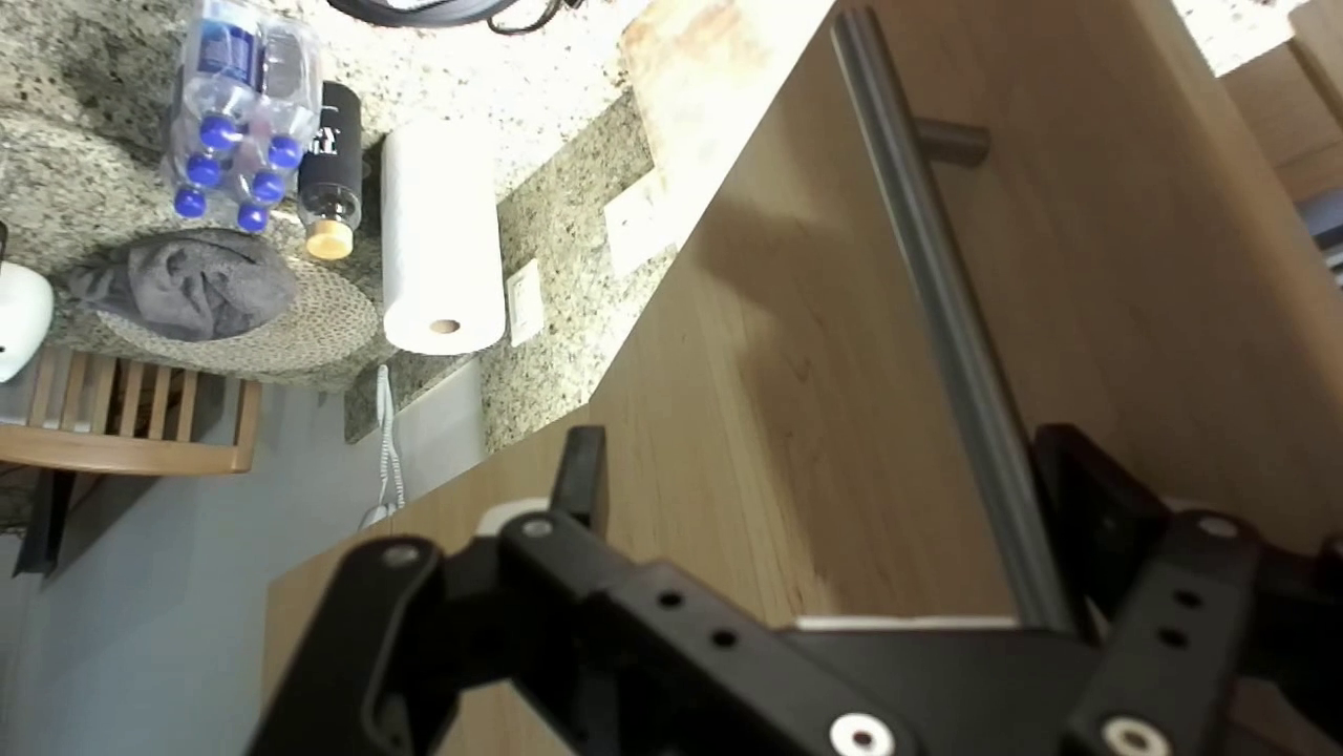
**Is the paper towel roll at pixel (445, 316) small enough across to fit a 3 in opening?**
no

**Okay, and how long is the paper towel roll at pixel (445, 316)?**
12.8 in

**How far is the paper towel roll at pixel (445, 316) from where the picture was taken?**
39.3 in

